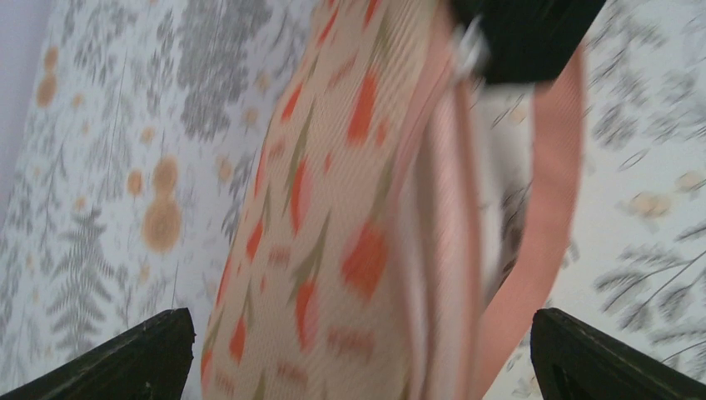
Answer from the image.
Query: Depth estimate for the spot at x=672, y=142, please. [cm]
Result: 16.8 cm.
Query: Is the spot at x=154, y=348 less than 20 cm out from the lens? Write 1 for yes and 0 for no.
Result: 1
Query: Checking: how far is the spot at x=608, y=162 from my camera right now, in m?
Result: 0.178 m.
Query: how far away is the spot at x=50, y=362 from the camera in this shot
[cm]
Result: 33.6 cm.
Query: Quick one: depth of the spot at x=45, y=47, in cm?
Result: 42.5 cm.
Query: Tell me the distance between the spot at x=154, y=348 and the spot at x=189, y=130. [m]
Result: 0.261 m.
